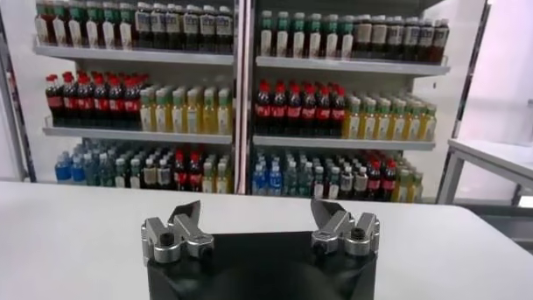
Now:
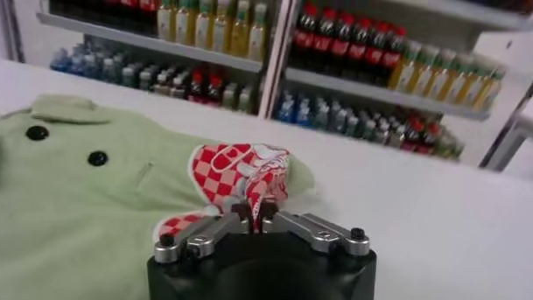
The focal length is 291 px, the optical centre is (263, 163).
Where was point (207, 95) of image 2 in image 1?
[190, 170]
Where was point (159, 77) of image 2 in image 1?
[147, 161]
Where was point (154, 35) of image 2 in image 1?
[139, 129]
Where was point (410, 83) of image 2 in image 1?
[360, 130]
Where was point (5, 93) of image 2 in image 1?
[30, 208]
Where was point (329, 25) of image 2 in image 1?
[281, 96]
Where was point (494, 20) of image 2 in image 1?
[415, 71]
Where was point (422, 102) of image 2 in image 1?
[375, 144]
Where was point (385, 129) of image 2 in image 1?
[349, 172]
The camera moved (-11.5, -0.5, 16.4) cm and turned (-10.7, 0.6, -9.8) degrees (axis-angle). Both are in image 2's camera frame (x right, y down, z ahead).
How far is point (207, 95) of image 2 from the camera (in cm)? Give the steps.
Same point in image 1: (190, 170)
Lens distortion: small
Without the rotation = (190, 170) rotated by (10.7, -0.6, 9.8) degrees = (190, 102)
Shift in x = 190 − 207 = -17 px
Pixels from centre = 190 − 263 = -73 px
Depth = (focal length × move right − pixels from centre × move ahead) / shift = (291 × (-11.5) − (-73) × 16.4) / (-17) = (-3346.5 − (-1197.2)) / (-17) = -2149.3 / (-17) = 126.4 cm
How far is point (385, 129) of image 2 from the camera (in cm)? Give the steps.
Same point in image 1: (349, 172)
Lens distortion: small
Without the rotation = (349, 172) rotated by (10.7, -0.6, 9.8) degrees = (348, 132)
Shift in x = 348 − 385 = -37 px
Pixels from centre = 348 − 263 = 85 px
Depth = (focal length × move right − pixels from centre × move ahead) / shift = (291 × (-11.5) − 85 × 16.4) / (-37) = (-3346.5 − 1394) / (-37) = -4740.5 / (-37) = 128.1 cm
